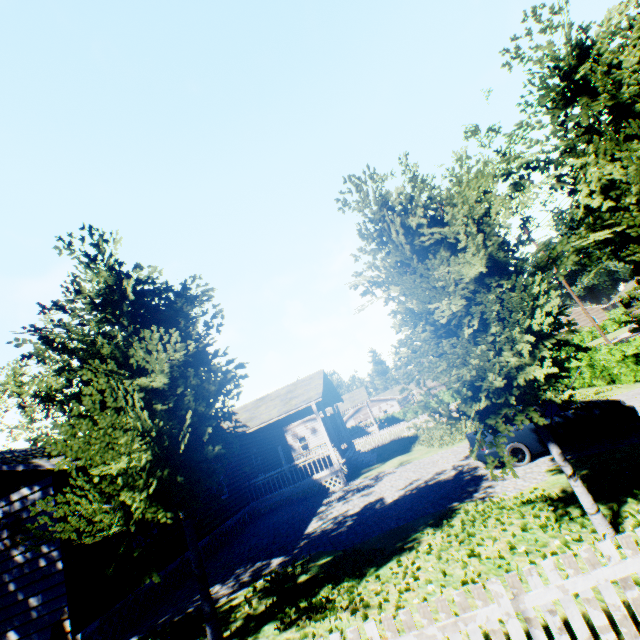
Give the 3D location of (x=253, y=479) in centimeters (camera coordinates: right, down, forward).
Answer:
(-371, 889, 1784)

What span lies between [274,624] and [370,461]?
15.0 meters

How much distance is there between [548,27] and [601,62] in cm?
148

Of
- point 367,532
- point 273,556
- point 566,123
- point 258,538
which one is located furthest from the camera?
point 258,538

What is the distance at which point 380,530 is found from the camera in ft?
27.6

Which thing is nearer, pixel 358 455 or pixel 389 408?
pixel 358 455

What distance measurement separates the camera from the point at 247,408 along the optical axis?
2127cm

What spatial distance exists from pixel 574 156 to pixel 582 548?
746cm

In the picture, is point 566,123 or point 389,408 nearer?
point 566,123

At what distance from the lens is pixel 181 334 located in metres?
6.58

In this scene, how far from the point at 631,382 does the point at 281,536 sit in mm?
19090

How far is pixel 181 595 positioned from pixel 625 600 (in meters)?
9.90

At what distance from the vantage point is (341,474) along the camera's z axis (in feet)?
52.5

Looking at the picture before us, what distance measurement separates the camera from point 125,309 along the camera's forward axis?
6266 millimetres

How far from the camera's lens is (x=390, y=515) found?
9273 mm

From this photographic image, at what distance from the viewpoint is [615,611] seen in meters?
3.27

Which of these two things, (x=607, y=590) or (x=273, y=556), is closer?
(x=607, y=590)

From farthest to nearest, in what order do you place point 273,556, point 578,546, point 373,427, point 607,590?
1. point 373,427
2. point 273,556
3. point 578,546
4. point 607,590

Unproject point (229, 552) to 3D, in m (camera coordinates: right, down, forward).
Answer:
(-3.18, 8.16, 11.23)

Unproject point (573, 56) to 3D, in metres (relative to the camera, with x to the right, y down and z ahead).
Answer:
(5.17, -5.37, 6.53)

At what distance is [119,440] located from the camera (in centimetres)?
504

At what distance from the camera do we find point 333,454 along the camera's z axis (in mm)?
16250

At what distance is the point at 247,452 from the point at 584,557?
1752cm
